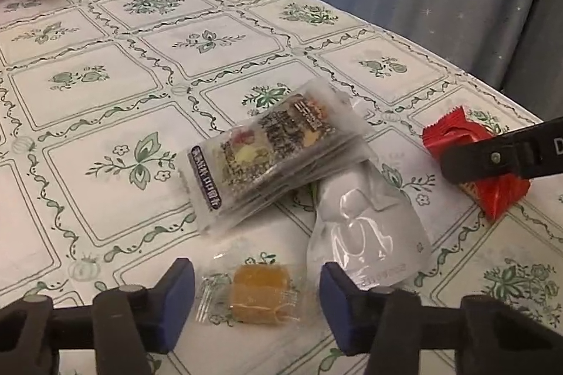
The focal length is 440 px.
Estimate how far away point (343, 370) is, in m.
0.147
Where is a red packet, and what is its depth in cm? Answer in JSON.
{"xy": [454, 129], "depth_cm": 22.2}
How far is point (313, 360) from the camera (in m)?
0.150
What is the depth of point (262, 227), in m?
0.194
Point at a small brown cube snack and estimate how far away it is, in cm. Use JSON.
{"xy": [258, 295], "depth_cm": 15.8}
